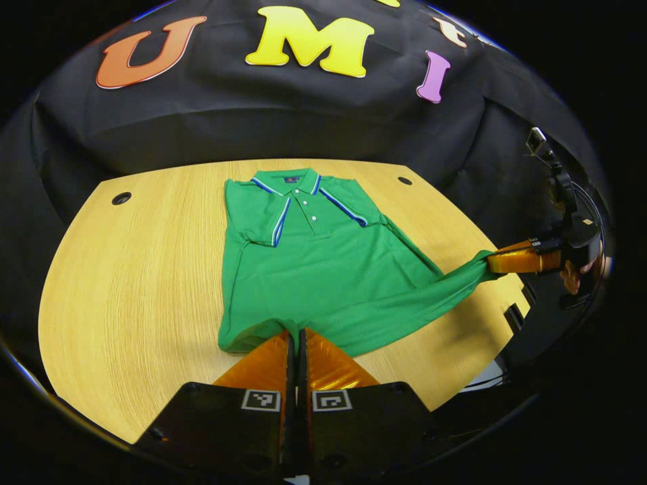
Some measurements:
From the camera, how far is the surface at column 316, row 232? In inches, please. Answer: 14.4 inches
Next: depth of the surface at column 235, row 321 minus depth of the surface at column 322, row 374. In inches, please. Answer: 5.3 inches
Depth of the surface at column 409, row 340 from the viewer? In inches, please. Answer: 9.9 inches
in the picture how much farther away the surface at column 410, row 234 is than the table @ column 142, row 283
In inches, please. Answer: 8.5 inches
If you measured from the camera, would the surface at column 378, row 378 or the surface at column 414, row 308 be closer? Answer: The surface at column 378, row 378
